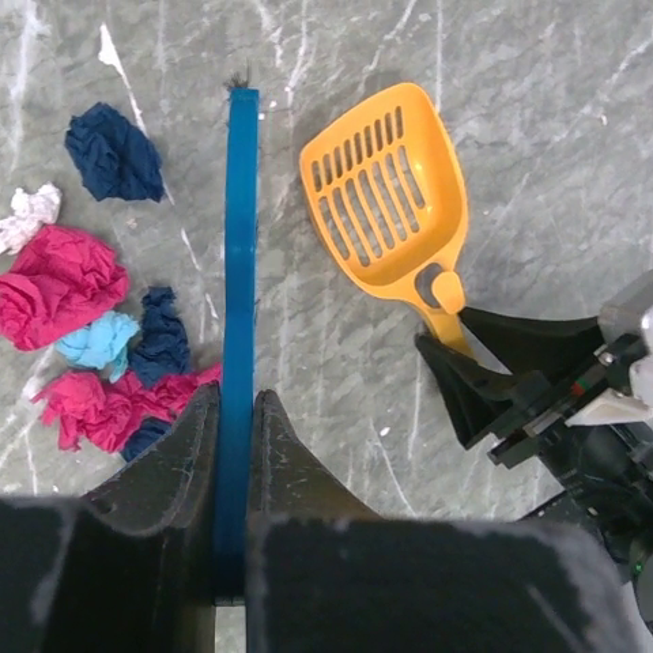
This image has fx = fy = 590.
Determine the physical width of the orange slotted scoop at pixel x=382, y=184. Around 9.3 cm, I'd say.
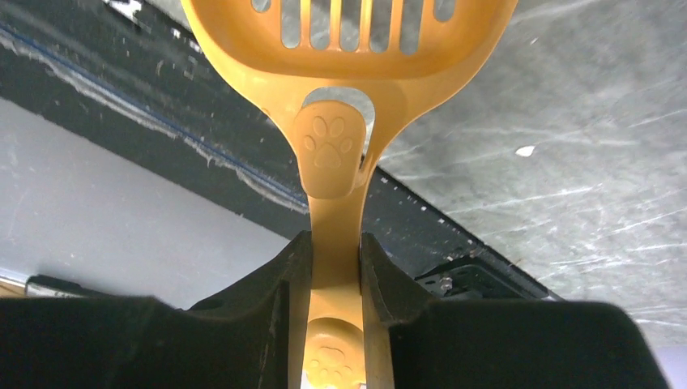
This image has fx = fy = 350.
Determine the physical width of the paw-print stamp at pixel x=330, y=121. Around 2.0 cm, I'd say.
